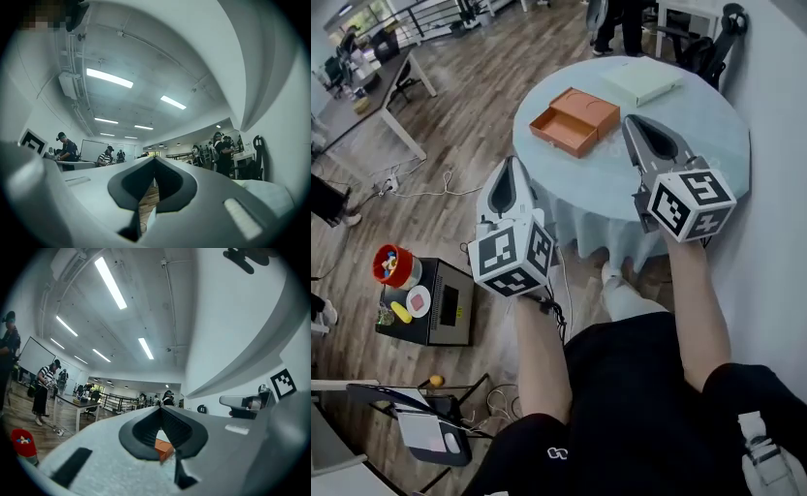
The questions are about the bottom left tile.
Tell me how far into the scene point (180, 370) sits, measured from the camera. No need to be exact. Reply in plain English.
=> Maybe 13 ft.
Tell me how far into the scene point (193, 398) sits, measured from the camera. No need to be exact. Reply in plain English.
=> Maybe 7 ft.
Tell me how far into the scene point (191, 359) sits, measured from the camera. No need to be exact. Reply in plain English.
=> Maybe 7 ft.
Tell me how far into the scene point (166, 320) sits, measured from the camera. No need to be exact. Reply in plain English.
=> Maybe 6 ft.
